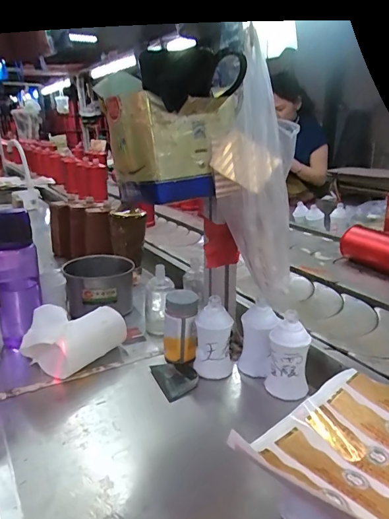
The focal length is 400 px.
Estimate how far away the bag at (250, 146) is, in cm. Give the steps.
Opposite edges: (250, 25), (270, 299)
True size ~ 36.3 cm
Size in the image = sqrt((270 - 250)**2 + (299 - 25)**2) = 275 px
Distance = focal length * true size / size in the image = 400 * 36.3 / 275 = 52.8 cm
